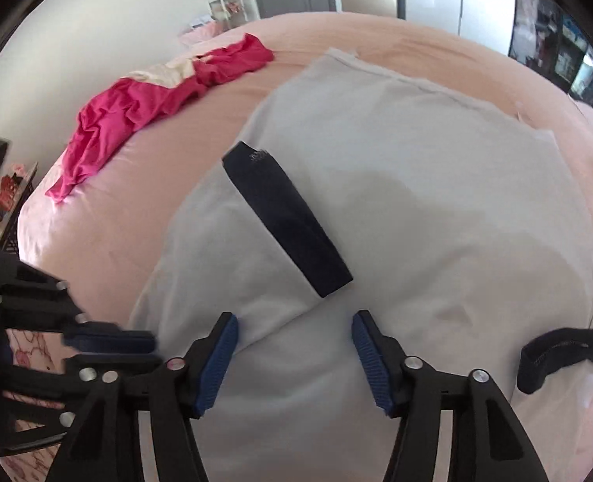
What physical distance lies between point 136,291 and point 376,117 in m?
0.252

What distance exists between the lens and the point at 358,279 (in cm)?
12.5

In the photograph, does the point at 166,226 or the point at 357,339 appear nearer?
the point at 357,339

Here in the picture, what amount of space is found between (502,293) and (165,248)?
225 mm

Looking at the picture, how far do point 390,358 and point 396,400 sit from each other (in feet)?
0.060

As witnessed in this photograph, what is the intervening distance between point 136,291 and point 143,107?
10.73 inches

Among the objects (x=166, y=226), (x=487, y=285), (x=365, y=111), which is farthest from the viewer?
(x=365, y=111)

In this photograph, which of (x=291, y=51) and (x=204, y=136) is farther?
(x=291, y=51)

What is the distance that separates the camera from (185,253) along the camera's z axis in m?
0.142

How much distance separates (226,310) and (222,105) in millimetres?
255

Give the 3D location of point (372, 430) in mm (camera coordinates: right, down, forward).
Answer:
(36, 89, 85)

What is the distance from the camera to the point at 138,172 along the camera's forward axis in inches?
8.58

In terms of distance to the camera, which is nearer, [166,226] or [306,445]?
[306,445]

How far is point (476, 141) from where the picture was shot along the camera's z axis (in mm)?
174

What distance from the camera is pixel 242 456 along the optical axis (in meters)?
0.084

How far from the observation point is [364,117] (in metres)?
0.204

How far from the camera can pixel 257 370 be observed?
10.8 cm

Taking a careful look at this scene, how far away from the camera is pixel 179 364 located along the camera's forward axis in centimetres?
7.1

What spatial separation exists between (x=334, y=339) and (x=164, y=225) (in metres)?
0.147

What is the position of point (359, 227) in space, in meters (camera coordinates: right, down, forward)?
(0.038, -0.008, 0.142)

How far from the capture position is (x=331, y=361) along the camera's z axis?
106 millimetres

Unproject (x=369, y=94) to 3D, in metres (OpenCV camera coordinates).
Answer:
(0.082, -0.167, 0.230)

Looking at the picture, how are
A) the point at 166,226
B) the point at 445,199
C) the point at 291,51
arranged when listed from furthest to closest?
the point at 291,51
the point at 166,226
the point at 445,199
